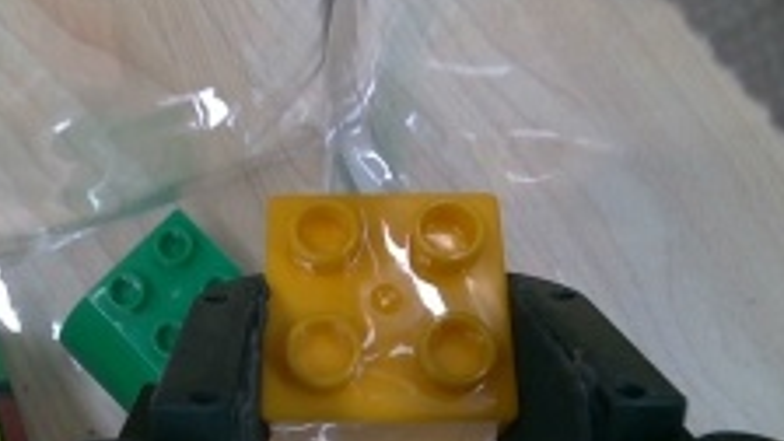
### Which side of the frame, left or right, would you cut away to lose the green brick at (124, 323) while keeping the square yellow studded brick at (386, 271)?
A. right
B. left
B

### If a tracker's offset is estimated x minus true x (rightward positive), and it put the estimate on the square yellow studded brick at (386, 271) when the truth was the green brick at (124, 323), is the offset negative or positive?
A. negative
B. positive
B

